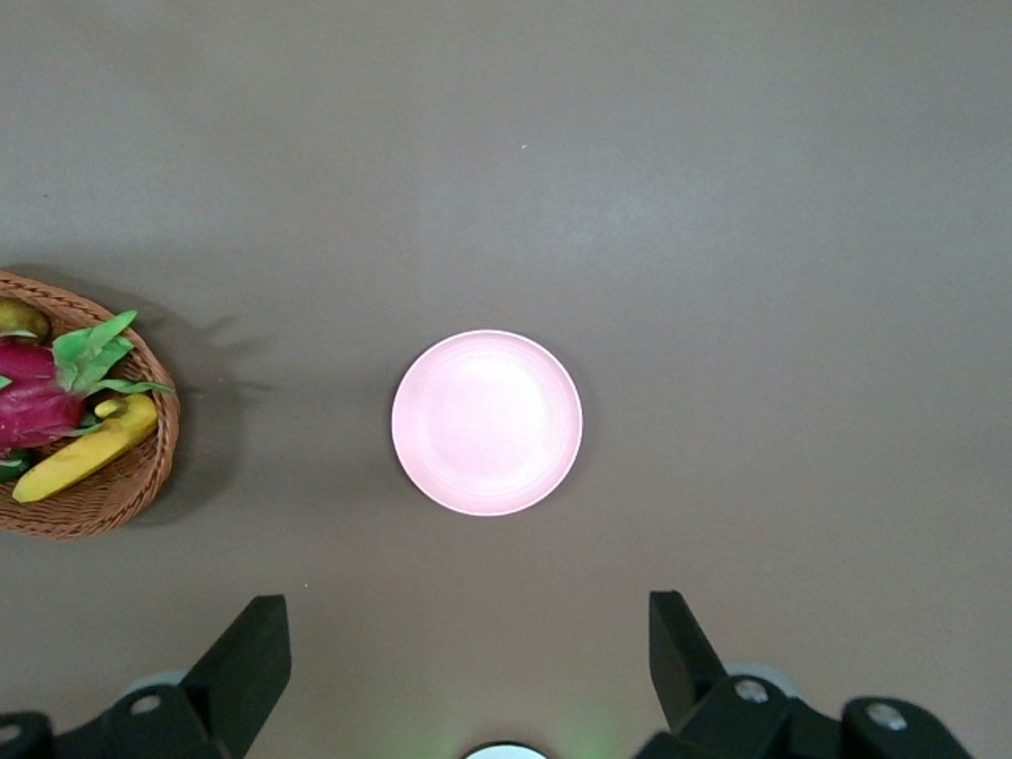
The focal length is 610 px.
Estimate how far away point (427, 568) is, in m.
0.680
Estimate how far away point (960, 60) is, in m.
0.618
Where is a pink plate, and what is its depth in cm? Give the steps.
Position in the image: (489, 422)
Edge pixels: (391, 422), (582, 422)
Span in pixels = 582 − 391 = 191 px
Actual span ≈ 19.8 cm
Depth = focal length × actual span ÷ span in pixels = 610 × 19.8 ÷ 191 = 63.2 cm
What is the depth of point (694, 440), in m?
0.667
